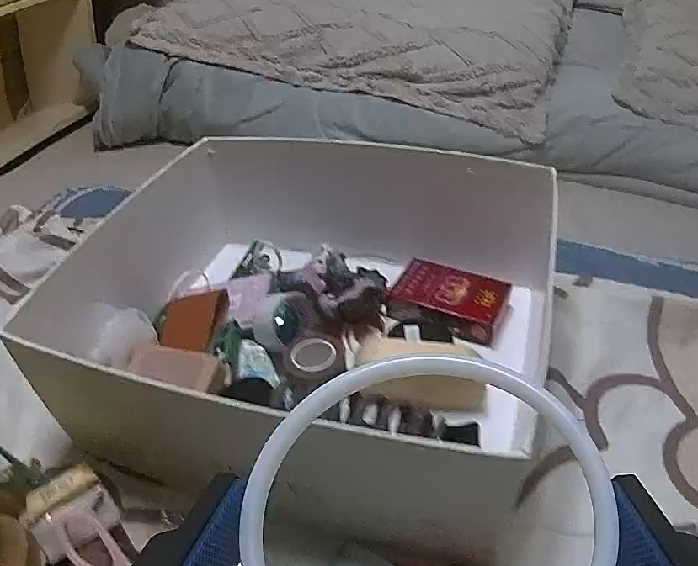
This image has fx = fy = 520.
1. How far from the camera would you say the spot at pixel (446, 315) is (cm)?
38.5
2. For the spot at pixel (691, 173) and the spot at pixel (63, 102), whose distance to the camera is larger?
spot at pixel (63, 102)
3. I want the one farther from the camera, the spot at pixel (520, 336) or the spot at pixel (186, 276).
spot at pixel (186, 276)
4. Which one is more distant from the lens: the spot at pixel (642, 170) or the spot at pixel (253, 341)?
spot at pixel (642, 170)
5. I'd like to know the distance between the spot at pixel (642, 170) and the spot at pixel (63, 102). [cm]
114.6
